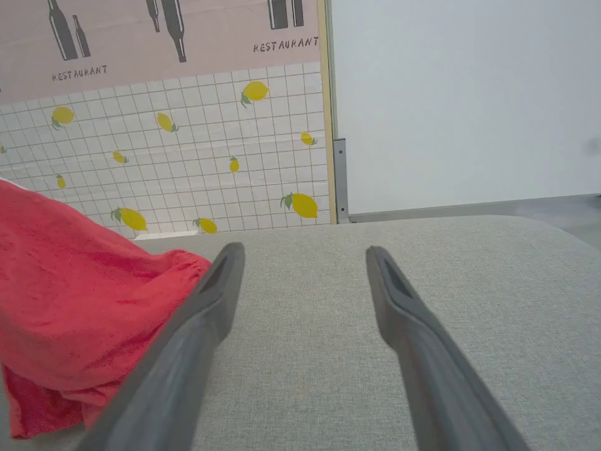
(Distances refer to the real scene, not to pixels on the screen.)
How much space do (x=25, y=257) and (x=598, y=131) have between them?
1456 mm

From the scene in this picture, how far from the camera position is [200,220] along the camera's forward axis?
40.25 inches

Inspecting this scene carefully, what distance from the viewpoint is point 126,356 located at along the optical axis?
19.3 centimetres

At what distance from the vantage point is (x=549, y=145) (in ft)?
3.37

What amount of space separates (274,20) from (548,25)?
0.80 metres

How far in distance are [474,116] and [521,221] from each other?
68.3cm

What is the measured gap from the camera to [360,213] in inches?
45.51

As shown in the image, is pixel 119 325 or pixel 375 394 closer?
pixel 119 325

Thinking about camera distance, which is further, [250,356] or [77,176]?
[77,176]

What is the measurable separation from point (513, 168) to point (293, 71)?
2.689 feet

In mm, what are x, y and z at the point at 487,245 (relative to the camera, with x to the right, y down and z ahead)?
(234, 25, 388)

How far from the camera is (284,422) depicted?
21.0 cm

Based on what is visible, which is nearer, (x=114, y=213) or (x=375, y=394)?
(x=375, y=394)

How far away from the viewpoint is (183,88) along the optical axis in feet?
2.77

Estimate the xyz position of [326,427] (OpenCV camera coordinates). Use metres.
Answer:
(0.017, 0.134, 0.205)

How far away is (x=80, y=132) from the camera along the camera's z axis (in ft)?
2.95

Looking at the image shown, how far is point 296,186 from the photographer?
0.95 meters

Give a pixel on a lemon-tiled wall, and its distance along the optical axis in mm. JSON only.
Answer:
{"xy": [175, 156], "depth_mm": 927}
